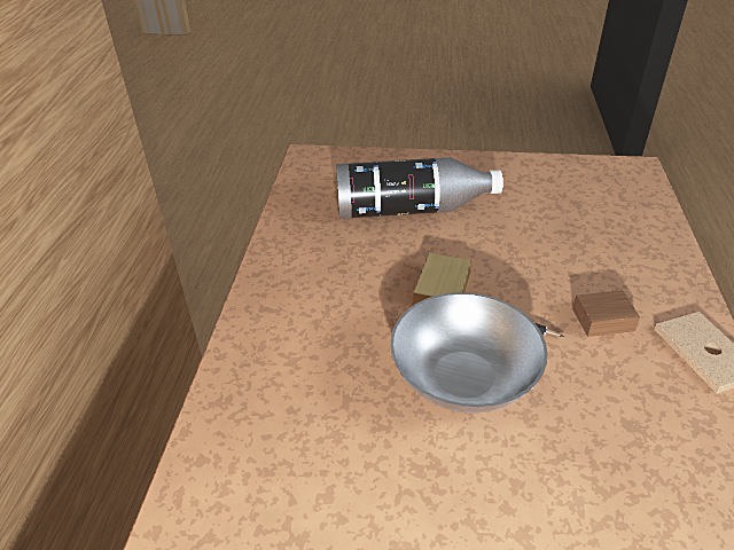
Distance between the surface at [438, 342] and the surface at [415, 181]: 23 cm
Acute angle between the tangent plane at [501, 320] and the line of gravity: 29 degrees
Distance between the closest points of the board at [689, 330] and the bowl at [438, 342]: 15 cm
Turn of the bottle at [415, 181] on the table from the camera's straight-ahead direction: 87 degrees
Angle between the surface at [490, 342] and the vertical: 50 degrees
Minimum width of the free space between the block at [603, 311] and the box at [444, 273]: 12 cm
